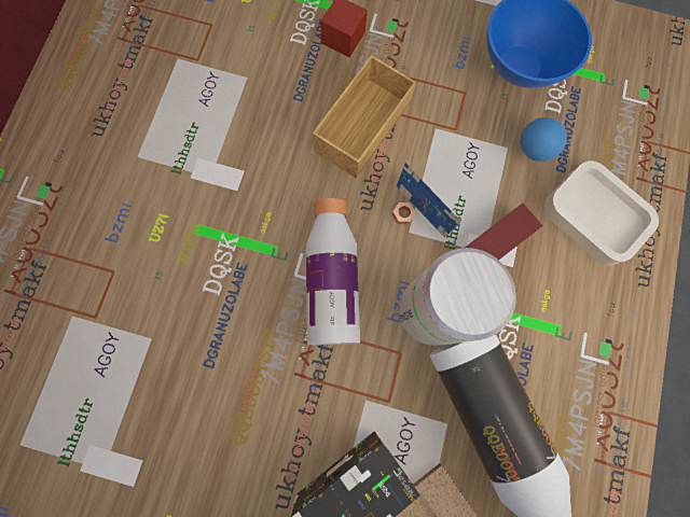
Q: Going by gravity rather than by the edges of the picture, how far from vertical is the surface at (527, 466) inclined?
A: 80°
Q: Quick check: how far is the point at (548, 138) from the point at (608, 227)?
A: 10.9 centimeters
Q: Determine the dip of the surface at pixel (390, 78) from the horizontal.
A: 90°
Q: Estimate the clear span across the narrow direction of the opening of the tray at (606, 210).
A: 5.6 centimeters
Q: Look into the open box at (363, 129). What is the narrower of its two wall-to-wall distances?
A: 4.8 centimeters
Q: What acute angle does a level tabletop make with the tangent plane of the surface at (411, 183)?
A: 90°
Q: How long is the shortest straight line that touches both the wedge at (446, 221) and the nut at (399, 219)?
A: 0.5 centimeters
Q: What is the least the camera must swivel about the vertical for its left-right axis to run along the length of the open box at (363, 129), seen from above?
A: 56°
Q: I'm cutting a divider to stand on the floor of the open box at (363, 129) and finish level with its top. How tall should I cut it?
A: 3.7 centimeters
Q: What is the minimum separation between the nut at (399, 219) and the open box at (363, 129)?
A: 5.0 centimeters
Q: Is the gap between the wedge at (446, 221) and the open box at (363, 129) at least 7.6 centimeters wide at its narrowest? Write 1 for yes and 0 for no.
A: 0
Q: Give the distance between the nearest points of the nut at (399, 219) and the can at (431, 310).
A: 5.5 centimeters
